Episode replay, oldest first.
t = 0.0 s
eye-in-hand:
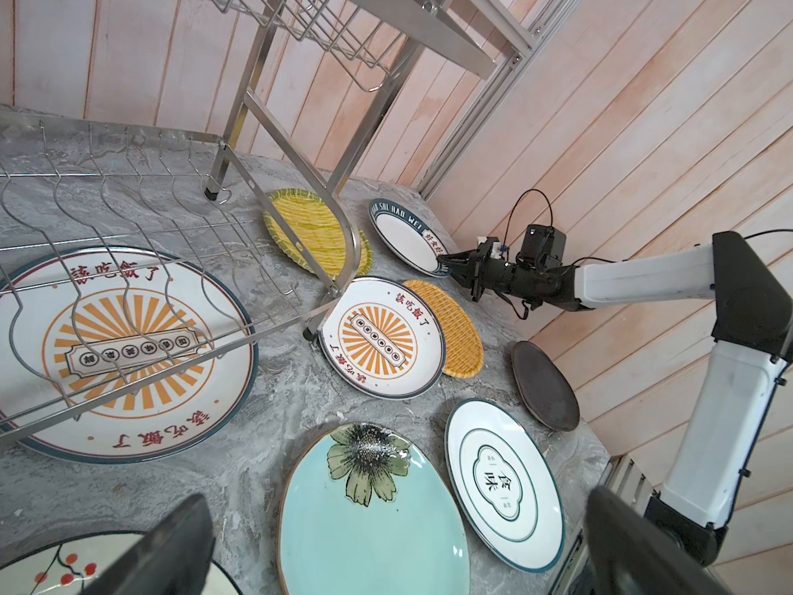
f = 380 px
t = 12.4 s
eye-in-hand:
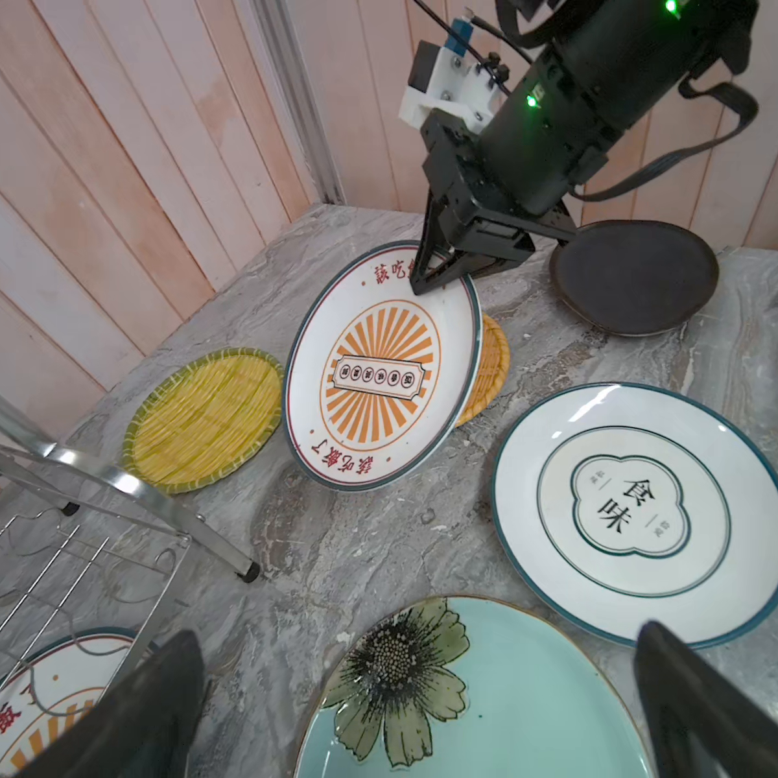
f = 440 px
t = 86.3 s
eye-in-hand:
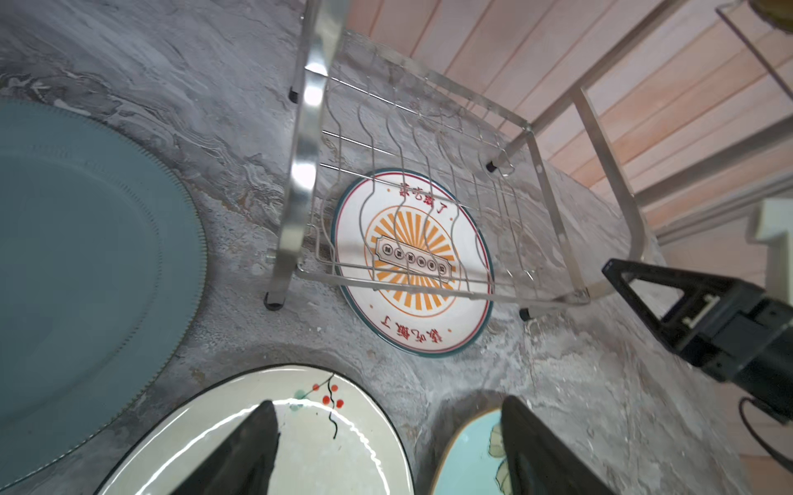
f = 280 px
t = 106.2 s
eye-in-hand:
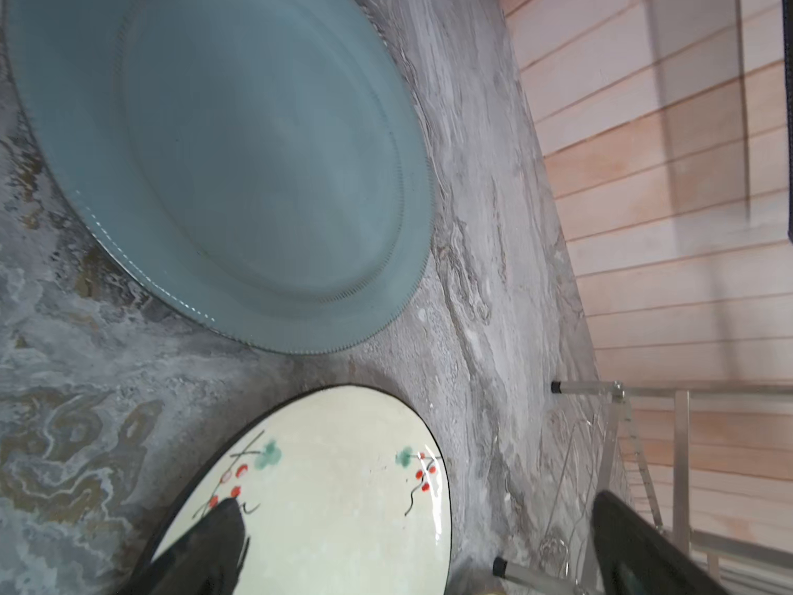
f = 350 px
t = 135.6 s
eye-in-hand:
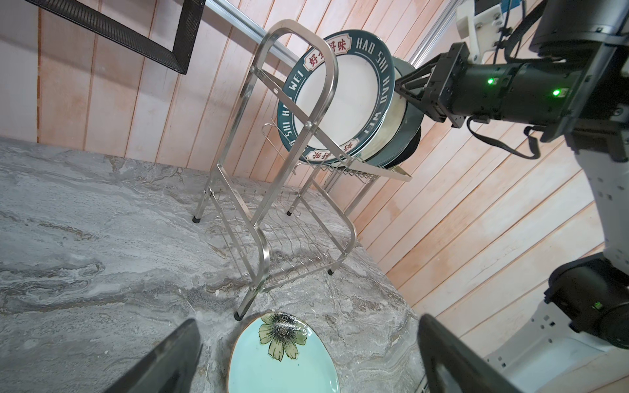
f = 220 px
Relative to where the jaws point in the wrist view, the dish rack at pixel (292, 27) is 15 cm up.
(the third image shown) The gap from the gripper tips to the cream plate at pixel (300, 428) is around 14 cm.
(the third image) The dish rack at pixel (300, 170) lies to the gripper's left.
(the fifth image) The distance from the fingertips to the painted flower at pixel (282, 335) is 36 cm.
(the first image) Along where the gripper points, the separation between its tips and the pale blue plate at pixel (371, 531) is 16 cm.
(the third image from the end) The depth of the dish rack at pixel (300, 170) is 13 cm.
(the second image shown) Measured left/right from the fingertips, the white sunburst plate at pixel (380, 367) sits 3 cm to the left.
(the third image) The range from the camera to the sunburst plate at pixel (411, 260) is 31 cm.
